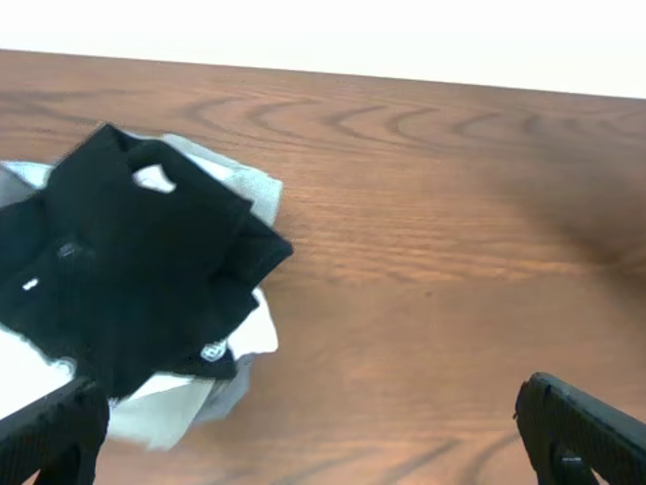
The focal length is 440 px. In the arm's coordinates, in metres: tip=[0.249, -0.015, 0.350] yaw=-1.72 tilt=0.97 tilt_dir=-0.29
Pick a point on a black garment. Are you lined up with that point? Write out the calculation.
Black garment: pixel (115, 267)
Going straight down, the gripper lands at: (231, 461)
Gap right in the image ≈ -0.104 m
Gap up in the image ≈ 0.120 m
Image right, in the arm's axes = (cos(yaw), sin(yaw)) = (cos(-1.72), sin(-1.72)) = (-0.149, -0.989)
Image up, in the arm's axes = (-sin(yaw), cos(yaw)) = (0.989, -0.149)
Move = gap right × image right + gap up × image up = -0.104 × (-0.149, -0.989) + 0.120 × (0.989, -0.149) = (0.134, 0.085) m
Target = tip + move = (0.249, -0.015) + (0.134, 0.085) = (0.383, 0.070) m
Length of the move = √(0.134² + 0.085²) = 0.159 m
Lined up (within 0.02 m)? 0.159 ≥ 0.02, so no
